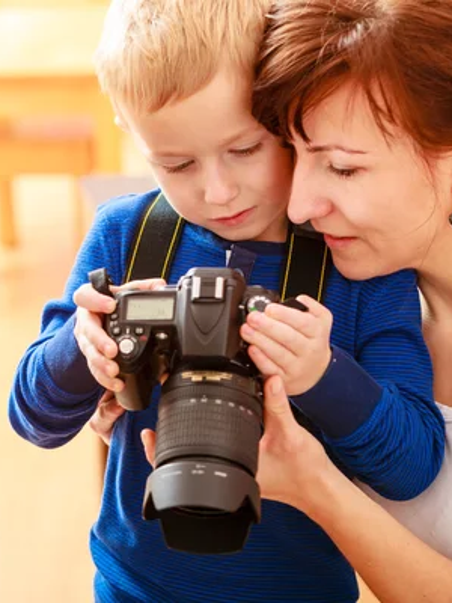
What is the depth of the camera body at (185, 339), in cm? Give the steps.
Edge pixels: (95, 290), (273, 291)
Real size ~ 12.4 cm
Size in pixels = sqrt((273 - 95)**2 + (291 - 290)**2) = 178 px
Focal length ~ 2180 px
Depth = focal length * real size / size in pixels = 2180 * 12.4 / 178 = 151.9 cm
